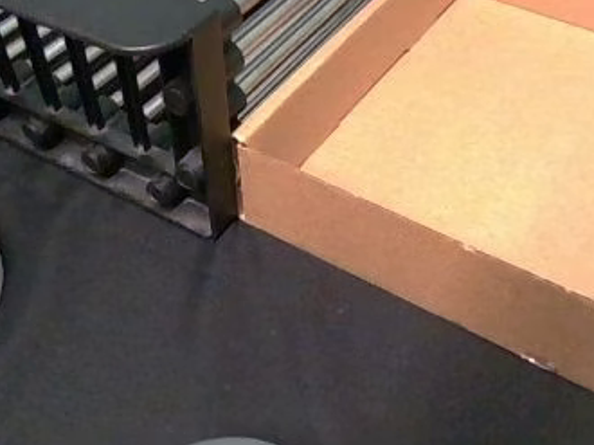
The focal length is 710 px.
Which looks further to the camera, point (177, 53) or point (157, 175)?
point (157, 175)

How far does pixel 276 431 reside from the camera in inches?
8.10

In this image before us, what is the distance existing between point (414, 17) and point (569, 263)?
143 millimetres

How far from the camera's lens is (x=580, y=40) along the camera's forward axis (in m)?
0.351

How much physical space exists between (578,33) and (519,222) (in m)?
0.139

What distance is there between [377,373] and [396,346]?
1.2 cm

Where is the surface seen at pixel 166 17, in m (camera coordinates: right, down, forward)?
(-0.035, -0.055, 0.199)

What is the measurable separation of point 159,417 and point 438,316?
9.6cm

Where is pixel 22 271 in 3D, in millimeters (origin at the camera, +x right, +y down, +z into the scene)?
(-97, 17, 250)

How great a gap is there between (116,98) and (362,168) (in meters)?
0.105

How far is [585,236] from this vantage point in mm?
260

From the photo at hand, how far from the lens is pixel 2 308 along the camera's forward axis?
239 mm

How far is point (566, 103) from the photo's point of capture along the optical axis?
316mm

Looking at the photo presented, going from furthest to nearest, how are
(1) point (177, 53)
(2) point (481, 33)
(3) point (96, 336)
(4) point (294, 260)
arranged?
(2) point (481, 33) → (4) point (294, 260) → (3) point (96, 336) → (1) point (177, 53)

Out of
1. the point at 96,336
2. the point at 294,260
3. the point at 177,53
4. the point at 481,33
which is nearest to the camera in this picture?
the point at 177,53

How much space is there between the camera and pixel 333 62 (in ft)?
0.909

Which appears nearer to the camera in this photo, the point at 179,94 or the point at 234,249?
the point at 179,94

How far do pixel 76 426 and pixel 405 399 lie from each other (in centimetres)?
10.0

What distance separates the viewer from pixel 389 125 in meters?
0.305

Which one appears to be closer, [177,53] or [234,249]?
[177,53]

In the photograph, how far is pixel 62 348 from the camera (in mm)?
227

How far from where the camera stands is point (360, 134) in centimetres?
30.1

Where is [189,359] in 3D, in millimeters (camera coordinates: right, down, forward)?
(-34, 44, 224)
